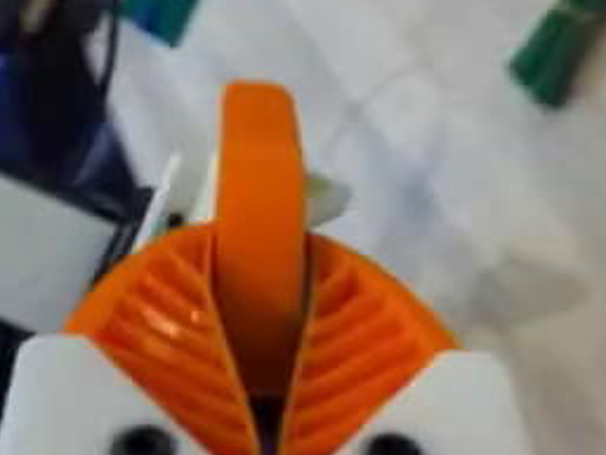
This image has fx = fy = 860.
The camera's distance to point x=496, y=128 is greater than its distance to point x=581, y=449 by 0.096 meters.
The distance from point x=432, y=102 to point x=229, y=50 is 0.263 meters.
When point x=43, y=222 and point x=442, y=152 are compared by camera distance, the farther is point x=442, y=152.
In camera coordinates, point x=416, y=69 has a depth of 0.553 meters.
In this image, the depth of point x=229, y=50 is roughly 0.741 meters.
